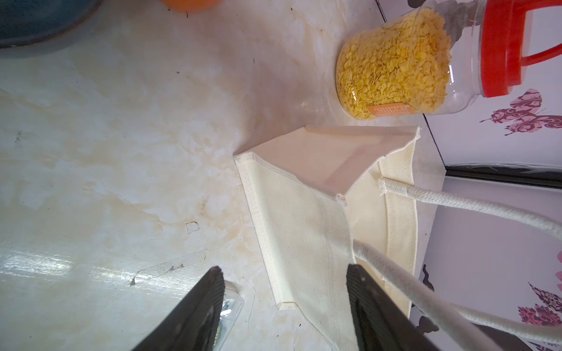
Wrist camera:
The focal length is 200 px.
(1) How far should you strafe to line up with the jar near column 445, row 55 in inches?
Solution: right 7.5 inches
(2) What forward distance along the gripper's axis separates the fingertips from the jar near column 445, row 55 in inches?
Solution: 7.7 inches
